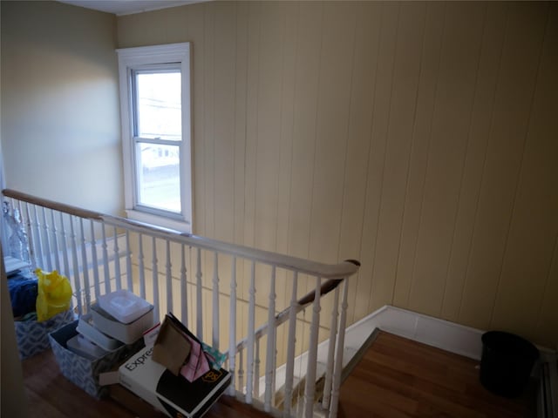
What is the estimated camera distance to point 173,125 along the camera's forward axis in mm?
3459

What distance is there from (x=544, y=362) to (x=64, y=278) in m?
2.89

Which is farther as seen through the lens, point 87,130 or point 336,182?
point 87,130

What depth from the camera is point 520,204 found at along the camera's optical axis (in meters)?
2.10

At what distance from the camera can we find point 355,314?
273 cm

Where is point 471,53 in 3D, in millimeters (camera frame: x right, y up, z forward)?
(1102, 892, 2109)

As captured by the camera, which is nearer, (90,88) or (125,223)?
(125,223)

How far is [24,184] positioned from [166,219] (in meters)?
1.20

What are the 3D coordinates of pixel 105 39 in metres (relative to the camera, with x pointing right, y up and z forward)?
(-1.64, 1.60, 3.48)

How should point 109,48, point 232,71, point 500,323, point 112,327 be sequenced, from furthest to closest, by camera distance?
point 109,48 > point 232,71 > point 500,323 > point 112,327

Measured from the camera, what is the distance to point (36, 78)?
3021 mm

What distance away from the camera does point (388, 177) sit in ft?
8.02

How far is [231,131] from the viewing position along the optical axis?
307 centimetres

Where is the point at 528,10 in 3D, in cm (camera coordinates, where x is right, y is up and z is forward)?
(132, 105, 195)

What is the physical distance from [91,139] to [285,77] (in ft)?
6.55

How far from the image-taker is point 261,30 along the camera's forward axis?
2.77 metres

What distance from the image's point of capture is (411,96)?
2303mm

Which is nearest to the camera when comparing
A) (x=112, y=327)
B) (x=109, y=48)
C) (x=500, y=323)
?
(x=112, y=327)

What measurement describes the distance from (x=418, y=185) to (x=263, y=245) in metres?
1.31

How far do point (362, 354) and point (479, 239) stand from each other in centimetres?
103

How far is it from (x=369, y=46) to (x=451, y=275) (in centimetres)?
157

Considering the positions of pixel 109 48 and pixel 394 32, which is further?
pixel 109 48

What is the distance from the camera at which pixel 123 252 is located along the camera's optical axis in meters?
3.88
